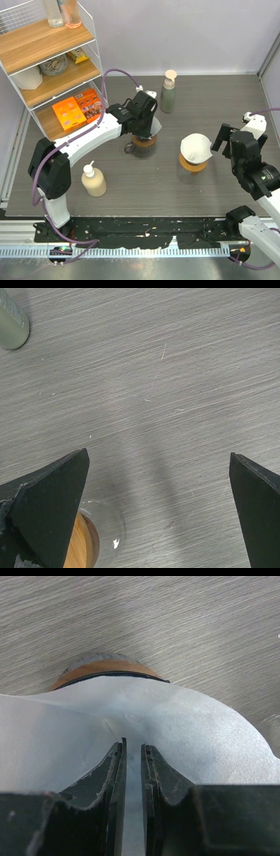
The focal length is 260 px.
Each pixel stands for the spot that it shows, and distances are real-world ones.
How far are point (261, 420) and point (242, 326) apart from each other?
0.492 feet

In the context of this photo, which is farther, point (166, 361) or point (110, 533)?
point (166, 361)

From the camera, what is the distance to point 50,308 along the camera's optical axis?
0.440m

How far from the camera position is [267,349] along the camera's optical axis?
1.173 ft

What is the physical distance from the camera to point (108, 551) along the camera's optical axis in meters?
0.328

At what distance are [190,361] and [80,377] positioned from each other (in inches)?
6.59

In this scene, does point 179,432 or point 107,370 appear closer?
point 179,432

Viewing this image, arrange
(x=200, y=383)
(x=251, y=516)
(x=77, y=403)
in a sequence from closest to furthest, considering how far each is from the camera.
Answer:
1. (x=251, y=516)
2. (x=200, y=383)
3. (x=77, y=403)

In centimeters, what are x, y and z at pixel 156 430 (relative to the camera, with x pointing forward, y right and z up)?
(35.6, 2.4, -0.3)

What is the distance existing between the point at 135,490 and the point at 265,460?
175mm

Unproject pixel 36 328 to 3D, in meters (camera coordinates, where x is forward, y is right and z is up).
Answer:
(0.434, -0.168, 0.163)

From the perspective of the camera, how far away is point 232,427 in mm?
339

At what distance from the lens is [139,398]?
0.373m

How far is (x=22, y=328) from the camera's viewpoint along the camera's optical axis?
0.410 metres

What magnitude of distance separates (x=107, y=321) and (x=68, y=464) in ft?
1.131

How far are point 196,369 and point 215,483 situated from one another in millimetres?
164

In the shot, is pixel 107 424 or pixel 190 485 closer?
pixel 190 485

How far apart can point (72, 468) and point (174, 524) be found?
0.755 feet

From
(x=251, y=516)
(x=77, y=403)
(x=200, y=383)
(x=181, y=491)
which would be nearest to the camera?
(x=251, y=516)

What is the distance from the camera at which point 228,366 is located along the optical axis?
361 millimetres

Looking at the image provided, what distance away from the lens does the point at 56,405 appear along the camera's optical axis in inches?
15.43

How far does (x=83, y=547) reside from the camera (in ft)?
0.648

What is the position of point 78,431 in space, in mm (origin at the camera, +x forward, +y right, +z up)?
(376, -88, -5)
